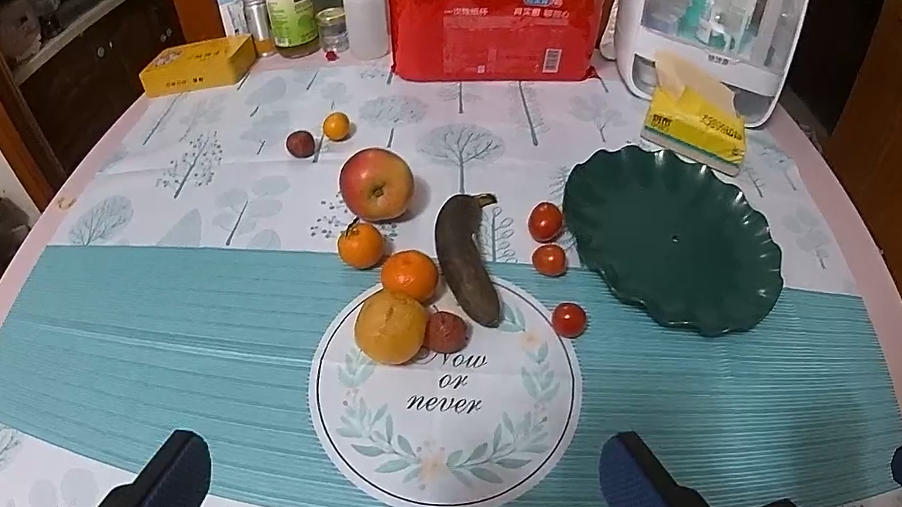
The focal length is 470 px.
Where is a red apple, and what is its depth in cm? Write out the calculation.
Position in the image: (376, 183)
Edge pixels: (338, 185), (414, 185)
Apparent size = 414 - 338 = 76 px
Actual size ≈ 6.9 cm
Distance = focal length × actual size / apparent size = 470 × 6.9 / 76 = 42.7 cm
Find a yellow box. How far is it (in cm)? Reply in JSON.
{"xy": [199, 64], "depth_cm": 63.4}
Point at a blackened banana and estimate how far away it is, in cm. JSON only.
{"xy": [466, 270], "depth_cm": 37.5}
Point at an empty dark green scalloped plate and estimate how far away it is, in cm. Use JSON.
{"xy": [672, 240], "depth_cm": 41.1}
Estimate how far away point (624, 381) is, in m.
0.338
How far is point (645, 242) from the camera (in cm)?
41.1
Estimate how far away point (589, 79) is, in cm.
61.5
